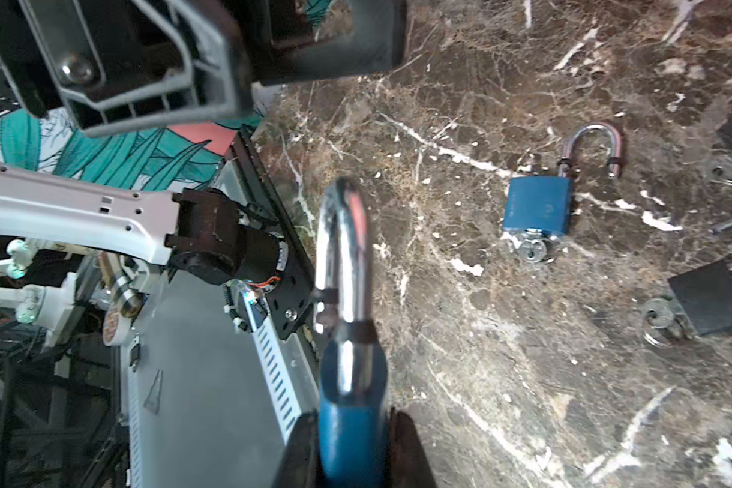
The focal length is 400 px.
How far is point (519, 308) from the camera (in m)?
0.299
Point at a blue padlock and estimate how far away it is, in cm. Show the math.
Position in the image: (347, 430)
Opposite edges: (319, 364), (387, 364)
Apparent span = 387 - 319 = 68 px
True span ≈ 1.2 cm
Depth = focal length * true span / apparent span = 400 * 1.2 / 68 = 7.1 cm
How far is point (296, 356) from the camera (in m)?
0.454
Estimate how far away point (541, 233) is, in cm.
29.6
